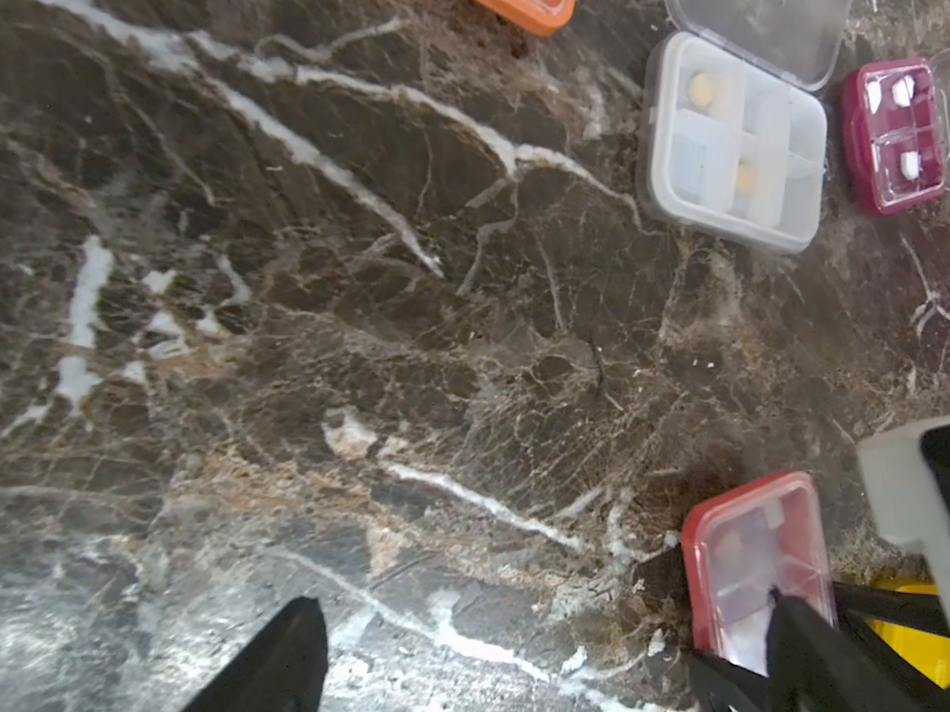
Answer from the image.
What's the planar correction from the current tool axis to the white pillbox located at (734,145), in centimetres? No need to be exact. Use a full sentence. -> The sideways and vertical offset from the gripper's axis to the white pillbox located at (734,145) is 8 cm right and 5 cm up.
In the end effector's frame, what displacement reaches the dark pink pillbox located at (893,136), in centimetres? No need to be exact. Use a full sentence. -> Using the gripper's own axes, the move from the fingertips to the dark pink pillbox located at (893,136) is 18 cm right, 4 cm up and 23 cm forward.
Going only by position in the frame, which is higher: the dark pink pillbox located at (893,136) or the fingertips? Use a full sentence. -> The dark pink pillbox located at (893,136) is higher in the frame.
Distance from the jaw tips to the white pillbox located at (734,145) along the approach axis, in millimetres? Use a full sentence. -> The forward offset of the white pillbox located at (734,145) from the gripper's fingertips along the approach axis is 159 mm.
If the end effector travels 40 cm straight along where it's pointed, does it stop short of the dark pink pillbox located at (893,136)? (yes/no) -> no
